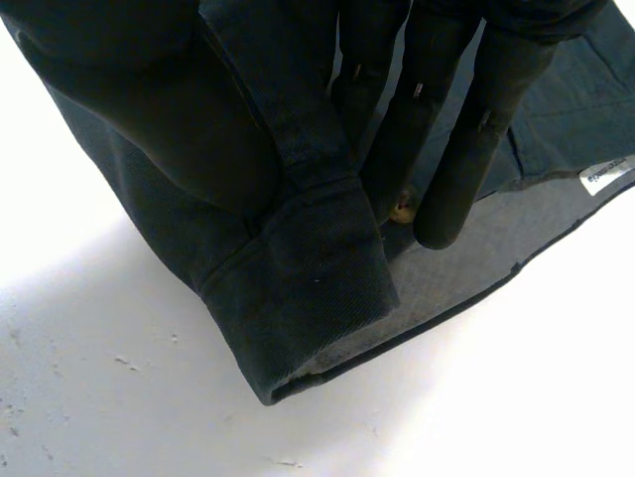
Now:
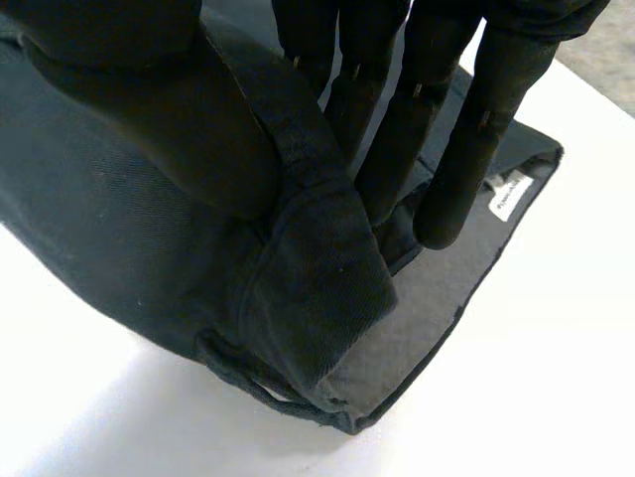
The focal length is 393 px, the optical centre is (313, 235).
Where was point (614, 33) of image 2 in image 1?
out of view
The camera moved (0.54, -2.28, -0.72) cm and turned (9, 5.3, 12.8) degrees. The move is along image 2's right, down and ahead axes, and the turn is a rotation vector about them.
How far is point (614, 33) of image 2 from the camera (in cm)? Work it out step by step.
In image 1: out of view, so can't triangulate
Depth by eye: about 56.4 cm
